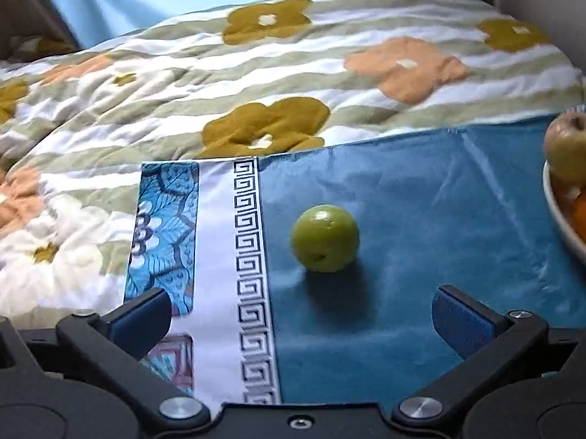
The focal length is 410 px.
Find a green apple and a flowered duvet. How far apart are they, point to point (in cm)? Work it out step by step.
Green apple: pixel (324, 237), depth ≈ 31.4 cm
Flowered duvet: pixel (18, 163), depth ≈ 83.1 cm
Gap across the image ≈ 72.8 cm
Depth gap = 83.1 - 31.4 = 51.7 cm
Distance = sqrt(gap across the image^2 + depth gap^2) = sqrt(72.8^2 + 51.7^2) = 89.3 cm
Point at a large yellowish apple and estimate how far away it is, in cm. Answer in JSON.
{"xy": [579, 143], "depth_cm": 30.0}
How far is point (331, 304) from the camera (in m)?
0.32
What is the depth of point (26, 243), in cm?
65.5
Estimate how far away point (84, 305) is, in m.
0.54
